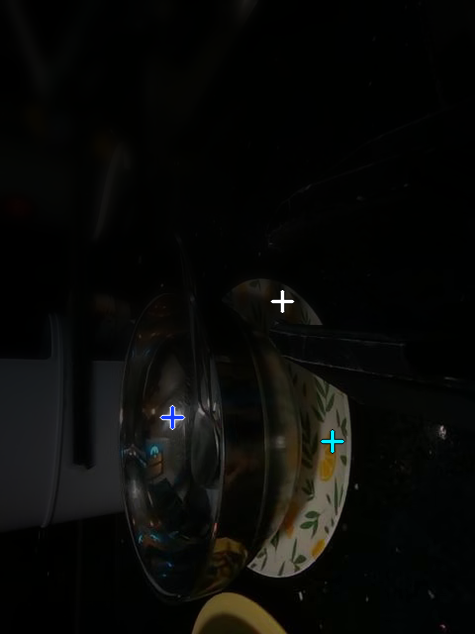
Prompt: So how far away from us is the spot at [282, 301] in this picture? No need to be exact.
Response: Estimated at 226 millimetres.

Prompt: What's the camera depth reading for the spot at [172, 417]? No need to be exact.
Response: That's 266 millimetres.

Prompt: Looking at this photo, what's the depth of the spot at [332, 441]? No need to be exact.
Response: Its depth is about 200 millimetres.

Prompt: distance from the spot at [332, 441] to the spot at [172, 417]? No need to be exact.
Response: Estimated: 111 millimetres.

